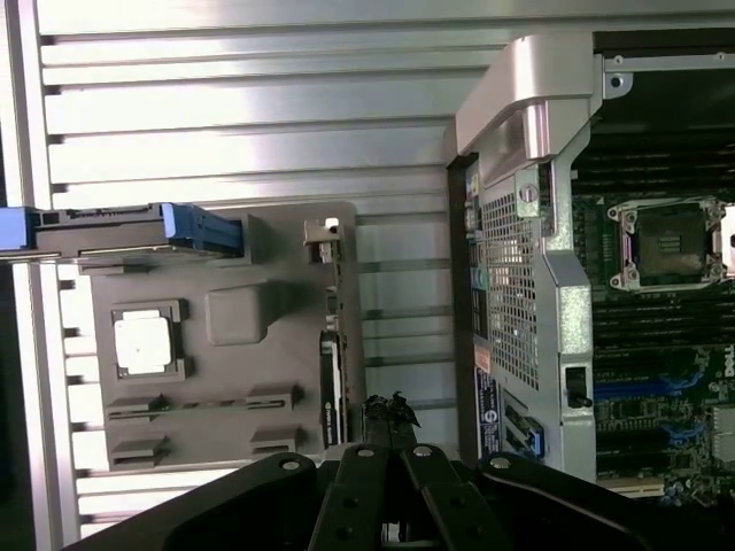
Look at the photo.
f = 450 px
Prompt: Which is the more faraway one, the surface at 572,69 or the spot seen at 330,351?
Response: spot seen at 330,351

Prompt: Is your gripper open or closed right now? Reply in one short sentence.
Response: My gripper looks closed or nearly closed.

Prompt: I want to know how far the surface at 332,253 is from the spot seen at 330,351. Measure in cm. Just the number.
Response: 6.5

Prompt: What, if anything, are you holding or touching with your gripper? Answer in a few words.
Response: No computer part that I can see.

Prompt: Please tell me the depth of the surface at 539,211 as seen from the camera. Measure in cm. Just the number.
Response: 22.8

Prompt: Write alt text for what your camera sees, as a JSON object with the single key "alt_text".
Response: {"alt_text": "Overhead view of a grey tray holding computer parts on a slatted metal surface, beside an open Dell computer case with its motherboard showing, and a black robot gripper at the bottom."}

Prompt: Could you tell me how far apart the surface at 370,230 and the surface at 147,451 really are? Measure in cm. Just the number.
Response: 24.7

